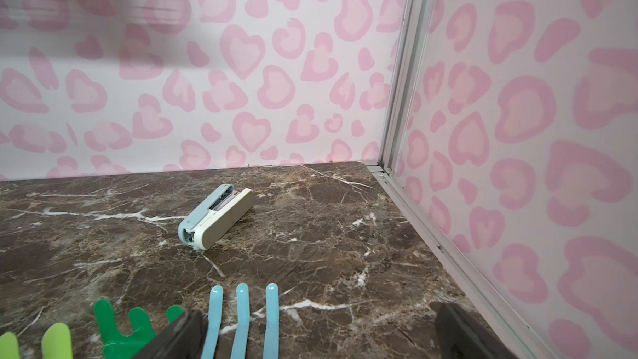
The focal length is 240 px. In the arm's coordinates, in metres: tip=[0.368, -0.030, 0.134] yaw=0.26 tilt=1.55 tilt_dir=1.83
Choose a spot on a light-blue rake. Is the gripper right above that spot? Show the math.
Light-blue rake: pixel (240, 341)
Going straight down, the gripper lands: below the image
Error right in the image ≈ -0.064 m
Error up in the image ≈ 0.059 m
Image right, in the arm's axes = (cos(yaw), sin(yaw)) = (cos(0.26), sin(0.26)) = (0.966, 0.257)
Image up, in the arm's axes = (-sin(yaw), cos(yaw)) = (-0.257, 0.966)
Move = error right × image right + error up × image up = -0.064 × (0.966, 0.257) + 0.059 × (-0.257, 0.966) = (-0.077, 0.041) m
New position = tip + move = (0.368, -0.030) + (-0.077, 0.041) = (0.291, 0.011) m
Distance to move = √((-0.077)² + 0.041²) = 0.087 m
Lined up (within 0.02 m)? 0.087 ≥ 0.02, so no
